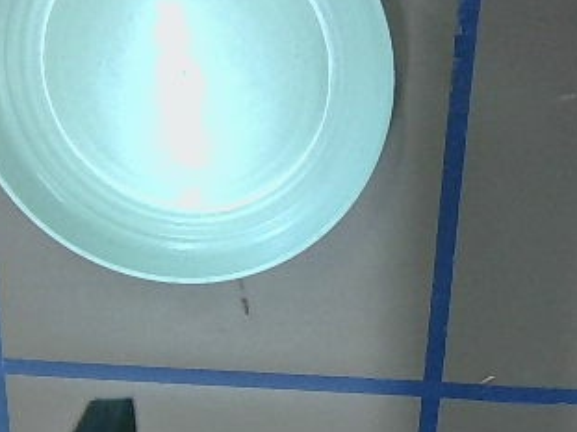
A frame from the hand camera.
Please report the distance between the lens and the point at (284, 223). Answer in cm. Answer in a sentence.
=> Its depth is about 41.9 centimeters.
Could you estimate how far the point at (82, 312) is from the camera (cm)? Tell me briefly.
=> About 46.6 centimeters from the camera.
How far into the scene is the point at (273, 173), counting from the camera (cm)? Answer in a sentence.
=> I'd estimate 42.0 centimeters.
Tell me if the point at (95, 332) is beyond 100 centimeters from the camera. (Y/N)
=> N
